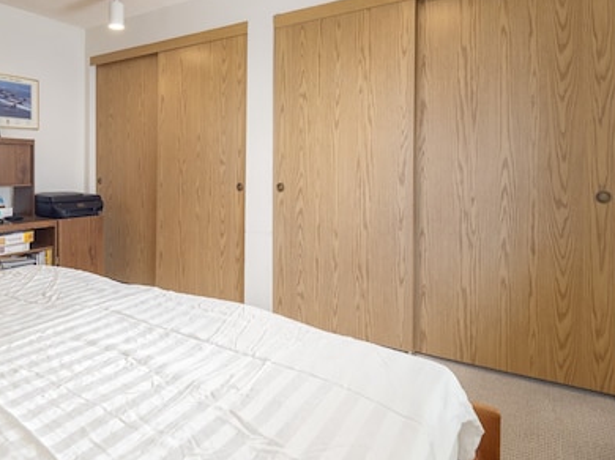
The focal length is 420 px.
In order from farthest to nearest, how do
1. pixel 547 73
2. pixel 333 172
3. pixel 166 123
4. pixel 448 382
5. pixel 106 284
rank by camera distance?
pixel 166 123
pixel 333 172
pixel 547 73
pixel 106 284
pixel 448 382

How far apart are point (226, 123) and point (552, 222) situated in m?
2.09

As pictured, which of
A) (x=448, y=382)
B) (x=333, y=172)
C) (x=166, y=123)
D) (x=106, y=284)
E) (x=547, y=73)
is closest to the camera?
(x=448, y=382)

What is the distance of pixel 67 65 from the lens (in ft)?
11.7

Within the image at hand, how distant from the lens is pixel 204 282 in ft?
10.7

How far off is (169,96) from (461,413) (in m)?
2.99

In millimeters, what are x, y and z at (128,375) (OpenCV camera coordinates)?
(-456, 363, 1064)

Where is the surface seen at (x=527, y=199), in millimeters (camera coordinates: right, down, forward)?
(1097, -175, 2333)

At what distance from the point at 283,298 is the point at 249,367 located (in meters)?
1.84

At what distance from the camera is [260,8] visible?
2.82 m

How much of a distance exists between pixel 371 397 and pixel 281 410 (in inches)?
8.6

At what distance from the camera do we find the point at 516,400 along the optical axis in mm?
2252

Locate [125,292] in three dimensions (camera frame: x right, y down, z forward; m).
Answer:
(-0.75, 0.25, 1.69)

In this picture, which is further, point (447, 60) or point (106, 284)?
point (447, 60)

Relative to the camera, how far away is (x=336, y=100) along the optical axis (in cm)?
266

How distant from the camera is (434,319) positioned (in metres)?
2.61

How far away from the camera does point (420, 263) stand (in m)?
2.61

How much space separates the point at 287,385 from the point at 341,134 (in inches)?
74.2

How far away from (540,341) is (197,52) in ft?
9.36

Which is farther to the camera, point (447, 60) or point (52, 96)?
point (52, 96)

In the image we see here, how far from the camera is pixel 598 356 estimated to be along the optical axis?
231 cm

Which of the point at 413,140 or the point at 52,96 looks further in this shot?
the point at 52,96

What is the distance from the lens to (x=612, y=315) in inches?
89.1
